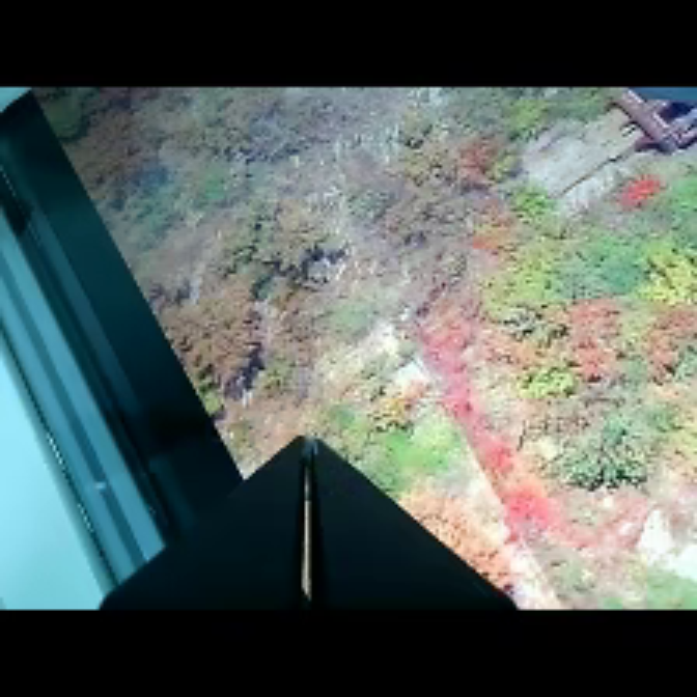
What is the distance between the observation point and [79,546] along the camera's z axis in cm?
43.4

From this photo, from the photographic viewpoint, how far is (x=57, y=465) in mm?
452

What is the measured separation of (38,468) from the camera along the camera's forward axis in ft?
1.48

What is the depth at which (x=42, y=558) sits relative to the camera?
1.428 ft

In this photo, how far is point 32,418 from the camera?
1.538 ft
